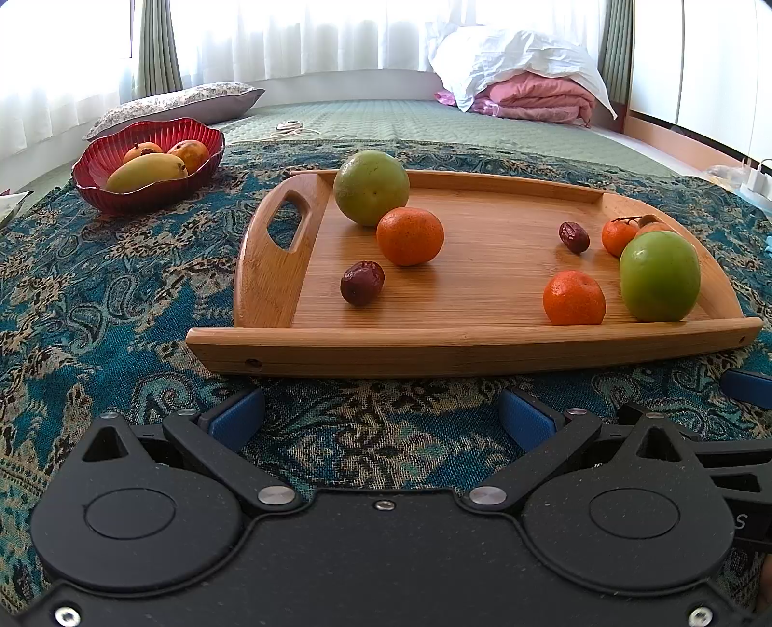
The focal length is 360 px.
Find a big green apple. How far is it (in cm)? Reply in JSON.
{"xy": [660, 276], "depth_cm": 15.7}
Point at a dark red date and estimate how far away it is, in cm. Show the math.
Pixel: (362, 282)
Edge pixels: (362, 261), (362, 306)
Apparent size = 306 - 261 = 45 px
True size ≈ 2.4 cm
Depth = focal length * true size / apparent size = 360 * 2.4 / 45 = 19.2 cm
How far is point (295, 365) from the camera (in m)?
0.152
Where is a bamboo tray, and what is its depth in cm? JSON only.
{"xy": [270, 270], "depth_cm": 19.3}
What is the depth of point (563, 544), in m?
0.043
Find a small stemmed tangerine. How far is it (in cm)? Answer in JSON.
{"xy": [618, 237], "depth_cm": 24.1}
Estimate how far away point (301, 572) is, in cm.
4.1
